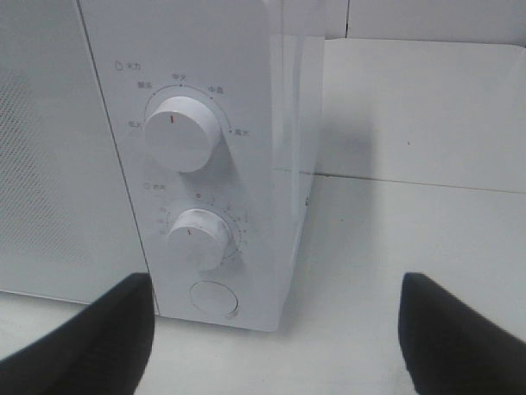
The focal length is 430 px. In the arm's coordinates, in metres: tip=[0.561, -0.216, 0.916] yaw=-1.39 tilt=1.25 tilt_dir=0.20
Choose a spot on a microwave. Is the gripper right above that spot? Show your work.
Microwave: at (160, 118)
Spot straight below the gripper: below the picture
Gap right in the picture ≈ -0.056 m
Gap up in the picture ≈ 0.116 m
Picture right, in the arm's axes = (cos(yaw), sin(yaw)) = (cos(-1.39), sin(-1.39)) = (0.180, -0.984)
Picture up, in the arm's axes = (-sin(yaw), cos(yaw)) = (0.984, 0.180)
Move = gap right · picture right + gap up · picture up = -0.056 · (0.180, -0.984) + 0.116 · (0.984, 0.180) = (0.104, 0.076) m
New position = tip + move = (0.561, -0.216) + (0.104, 0.076) = (0.665, -0.140) m
Distance to move = √(0.104² + 0.076²) = 0.129 m
Lined up (within 0.02 m)? 0.129 ≥ 0.02, so no
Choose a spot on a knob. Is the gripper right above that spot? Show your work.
Knob: at (183, 129)
Spot straight below the gripper: below the picture
Gap right in the picture ≈ -0.044 m
Gap up in the picture ≈ 0.113 m
Picture right, in the arm's axes = (cos(yaw), sin(yaw)) = (cos(-1.39), sin(-1.39)) = (0.180, -0.984)
Picture up, in the arm's axes = (-sin(yaw), cos(yaw)) = (0.984, 0.180)
Move = gap right · picture right + gap up · picture up = -0.044 · (0.180, -0.984) + 0.113 · (0.984, 0.180) = (0.103, 0.064) m
New position = tip + move = (0.561, -0.216) + (0.103, 0.064) = (0.664, -0.152) m
Distance to move = √(0.103² + 0.064²) = 0.121 m
Lined up (within 0.02 m)? 0.121 ≥ 0.02, so no
